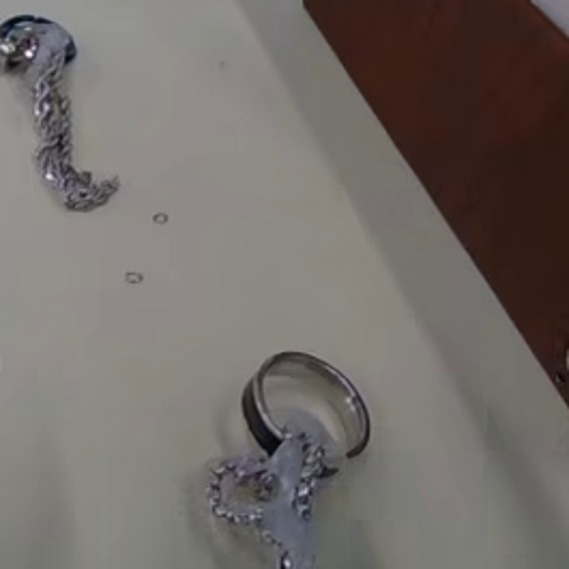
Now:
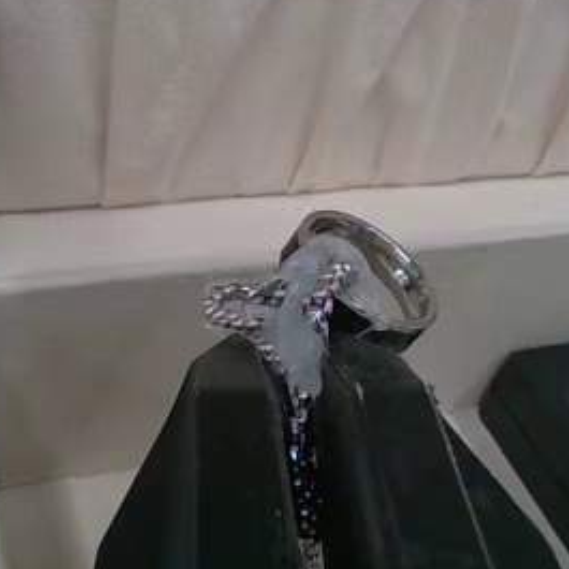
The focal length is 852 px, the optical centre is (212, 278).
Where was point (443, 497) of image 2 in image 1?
on the gripper
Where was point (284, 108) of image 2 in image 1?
out of view
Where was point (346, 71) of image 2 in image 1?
out of view
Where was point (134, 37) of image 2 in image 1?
out of view
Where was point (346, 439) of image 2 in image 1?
on the gripper
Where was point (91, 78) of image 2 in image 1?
out of view
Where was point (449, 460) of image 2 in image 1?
on the gripper
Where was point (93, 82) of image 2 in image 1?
out of view
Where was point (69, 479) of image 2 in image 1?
out of view
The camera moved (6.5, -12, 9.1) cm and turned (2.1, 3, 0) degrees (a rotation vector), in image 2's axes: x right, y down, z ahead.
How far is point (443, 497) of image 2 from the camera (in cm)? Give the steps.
In image 1: it moves with the camera, so can't triangulate
Depth ~ 6.8 cm
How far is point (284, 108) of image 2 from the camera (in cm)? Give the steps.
In image 1: out of view, so can't triangulate
Depth ~ 16.0 cm
